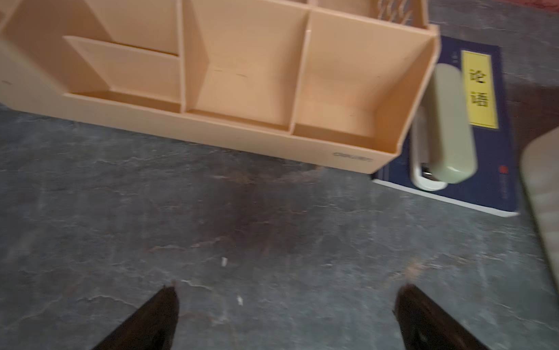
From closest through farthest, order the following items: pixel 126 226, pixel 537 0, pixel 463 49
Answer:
pixel 126 226, pixel 463 49, pixel 537 0

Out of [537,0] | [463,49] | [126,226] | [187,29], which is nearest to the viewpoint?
[187,29]

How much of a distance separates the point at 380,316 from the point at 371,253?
0.141ft

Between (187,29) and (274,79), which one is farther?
(274,79)

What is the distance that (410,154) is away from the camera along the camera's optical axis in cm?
21.1

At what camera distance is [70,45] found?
0.16 metres

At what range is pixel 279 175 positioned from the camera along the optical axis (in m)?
0.21

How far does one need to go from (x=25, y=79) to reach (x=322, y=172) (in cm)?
22.2

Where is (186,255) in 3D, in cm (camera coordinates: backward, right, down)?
(-18.5, -7.2, 5.9)

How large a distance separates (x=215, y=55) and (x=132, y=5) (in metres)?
0.06

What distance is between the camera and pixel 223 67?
0.20m

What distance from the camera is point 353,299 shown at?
18.2 centimetres

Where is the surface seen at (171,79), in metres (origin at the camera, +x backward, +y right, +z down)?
(-0.176, -0.082, -0.068)

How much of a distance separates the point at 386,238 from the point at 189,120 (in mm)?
184

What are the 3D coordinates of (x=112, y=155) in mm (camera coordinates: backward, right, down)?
(-204, -145, -17)

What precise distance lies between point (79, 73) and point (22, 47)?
0.04m

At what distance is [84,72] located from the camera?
17.6 centimetres

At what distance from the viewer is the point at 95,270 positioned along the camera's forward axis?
0.18 m

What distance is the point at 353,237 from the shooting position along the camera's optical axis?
0.20 metres

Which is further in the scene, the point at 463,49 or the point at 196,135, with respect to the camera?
the point at 463,49

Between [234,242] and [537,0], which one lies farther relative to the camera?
[537,0]

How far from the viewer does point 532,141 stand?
0.24 metres

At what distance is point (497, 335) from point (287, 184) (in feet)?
0.66
